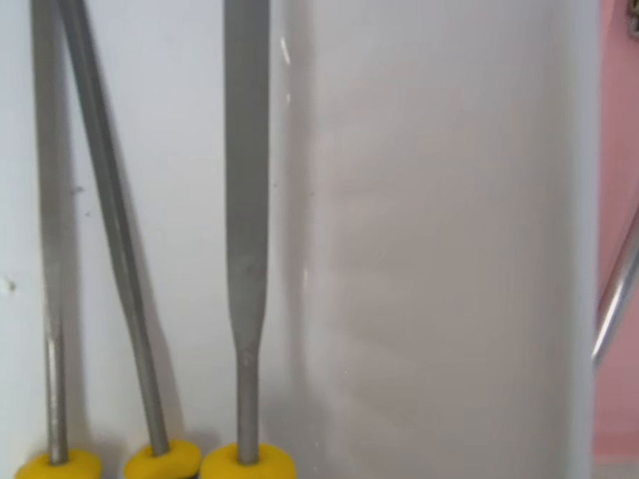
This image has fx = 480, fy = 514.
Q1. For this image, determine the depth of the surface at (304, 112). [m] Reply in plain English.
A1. The depth of the surface at (304, 112) is 0.110 m.

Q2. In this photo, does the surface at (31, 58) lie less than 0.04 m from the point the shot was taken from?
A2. No

